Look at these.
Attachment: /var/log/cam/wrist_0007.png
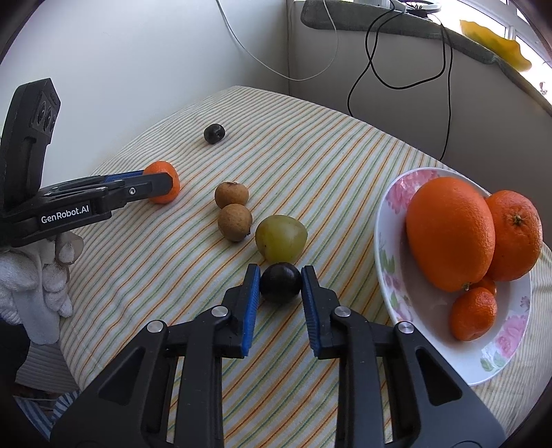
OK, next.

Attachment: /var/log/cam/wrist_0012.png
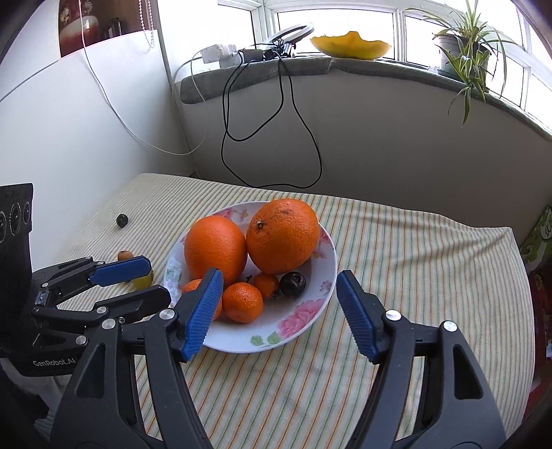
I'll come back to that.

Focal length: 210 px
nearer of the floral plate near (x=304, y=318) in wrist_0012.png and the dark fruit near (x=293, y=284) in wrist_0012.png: floral plate
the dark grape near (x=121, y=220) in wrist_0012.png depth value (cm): 31.2
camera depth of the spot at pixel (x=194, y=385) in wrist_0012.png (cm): 13.7
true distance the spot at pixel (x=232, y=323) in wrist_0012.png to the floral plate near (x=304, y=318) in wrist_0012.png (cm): 6.6
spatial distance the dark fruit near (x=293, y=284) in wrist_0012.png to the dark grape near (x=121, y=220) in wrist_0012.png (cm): 33.0
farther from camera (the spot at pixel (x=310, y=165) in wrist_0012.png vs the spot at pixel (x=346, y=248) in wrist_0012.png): spot at pixel (x=310, y=165) in wrist_0012.png
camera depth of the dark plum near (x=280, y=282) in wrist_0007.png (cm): 10.9
